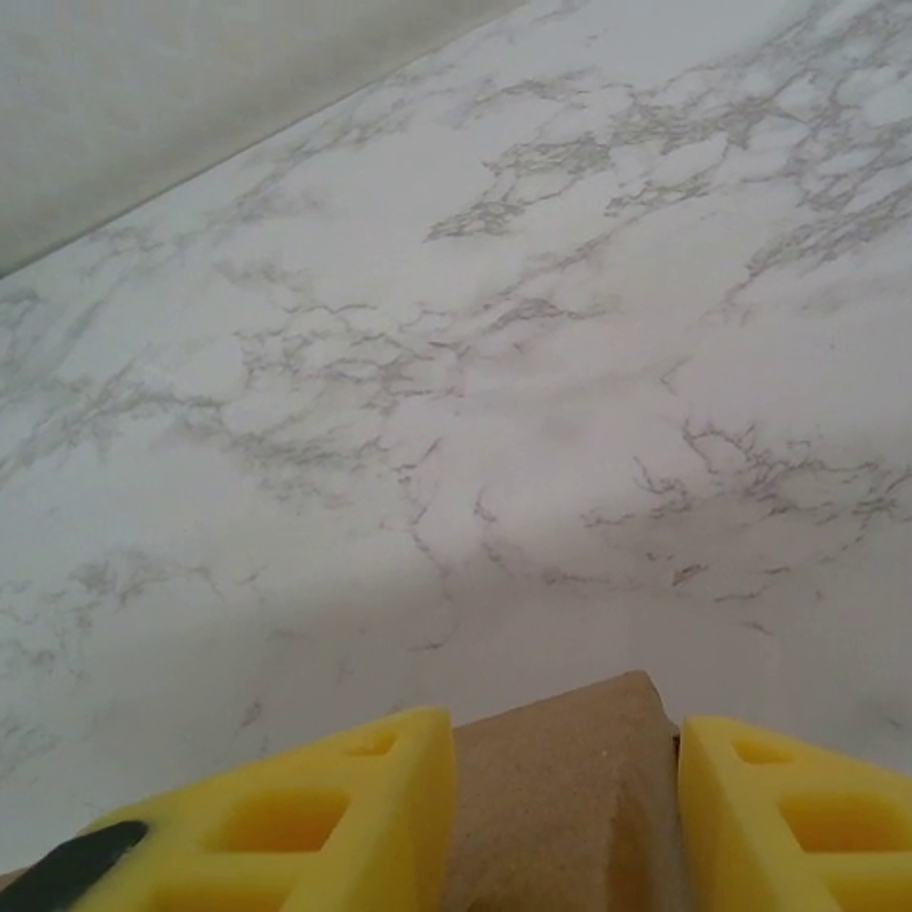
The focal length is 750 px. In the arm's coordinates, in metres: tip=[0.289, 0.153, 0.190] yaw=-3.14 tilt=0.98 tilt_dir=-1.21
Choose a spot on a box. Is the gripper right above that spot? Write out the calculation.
Box: at (555, 817)
Spot straight below the gripper: (587, 754)
Error right in the picture ~ -0.001 m
Error up in the picture ~ -0.007 m
Picture right, in the arm's axes = (cos(yaw), sin(yaw)) = (cos(-3.14), sin(-3.14)) = (-1.000, -0.002)
Picture up, in the arm's axes = (-sin(yaw), cos(yaw)) = (0.002, -1.000)
Move = error right * picture right + error up * picture up = -0.001 * (-1.000, -0.002) + (-0.007) * (0.002, -1.000) = (0.001, 0.007) m
Target = tip + move = (0.289, 0.153) + (0.001, 0.007) = (0.290, 0.160) m
Length of the move = sqrt(0.001**2 + 0.007**2) = 0.007 m
Lined up (within 0.02 m)? 0.007 < 0.02, so yes
